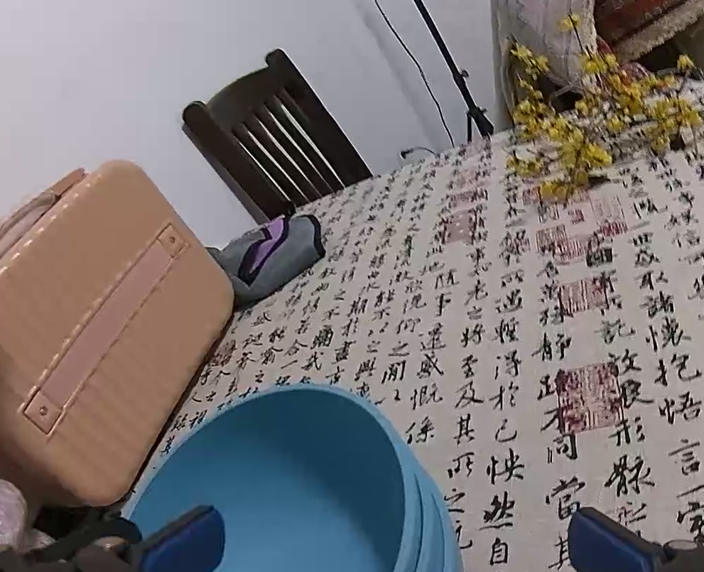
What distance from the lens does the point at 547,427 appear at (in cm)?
28.1

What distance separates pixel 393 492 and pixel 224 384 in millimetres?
336

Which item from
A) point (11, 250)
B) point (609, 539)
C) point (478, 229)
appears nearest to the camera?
point (609, 539)

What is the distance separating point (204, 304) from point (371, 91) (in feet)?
4.299

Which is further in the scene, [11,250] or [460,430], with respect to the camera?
[11,250]

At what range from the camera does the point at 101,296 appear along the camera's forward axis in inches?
18.50

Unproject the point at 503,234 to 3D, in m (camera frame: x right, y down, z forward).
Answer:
(0.137, -0.050, 0.471)

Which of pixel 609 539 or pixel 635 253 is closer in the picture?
pixel 609 539

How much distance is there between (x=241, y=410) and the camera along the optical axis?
0.813 ft

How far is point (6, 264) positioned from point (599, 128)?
0.566 meters

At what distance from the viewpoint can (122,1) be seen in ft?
2.719

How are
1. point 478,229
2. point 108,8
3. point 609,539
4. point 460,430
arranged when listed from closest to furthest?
point 609,539 < point 460,430 < point 478,229 < point 108,8

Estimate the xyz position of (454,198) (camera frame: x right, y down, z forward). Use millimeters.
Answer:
(113, -100, 584)

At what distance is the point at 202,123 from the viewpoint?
2.901ft

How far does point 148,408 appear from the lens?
1.591 ft

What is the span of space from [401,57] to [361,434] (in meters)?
1.857

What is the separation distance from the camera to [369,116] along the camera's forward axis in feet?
5.296

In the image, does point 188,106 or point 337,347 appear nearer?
point 337,347

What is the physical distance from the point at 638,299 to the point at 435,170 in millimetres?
398

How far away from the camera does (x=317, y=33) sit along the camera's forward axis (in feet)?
4.879

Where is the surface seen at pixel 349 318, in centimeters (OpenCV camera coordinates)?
(-0.3, 3.0, 48.9)

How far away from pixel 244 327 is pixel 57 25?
61.9 cm

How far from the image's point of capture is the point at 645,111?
461mm
